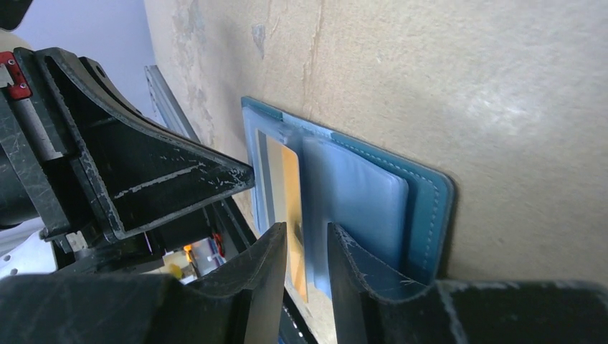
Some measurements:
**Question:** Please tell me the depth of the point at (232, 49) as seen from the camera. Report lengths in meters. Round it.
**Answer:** I'd say 0.20 meters.

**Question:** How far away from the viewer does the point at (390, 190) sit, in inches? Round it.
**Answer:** The point at (390, 190) sits about 4 inches away.

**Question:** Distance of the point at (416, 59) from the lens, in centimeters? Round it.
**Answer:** Roughly 9 centimeters from the viewpoint.

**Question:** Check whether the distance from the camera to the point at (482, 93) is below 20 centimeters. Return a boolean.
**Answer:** true

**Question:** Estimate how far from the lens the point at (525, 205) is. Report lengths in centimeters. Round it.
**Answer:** It's 8 centimeters away.

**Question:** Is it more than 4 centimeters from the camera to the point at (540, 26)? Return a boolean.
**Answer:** true

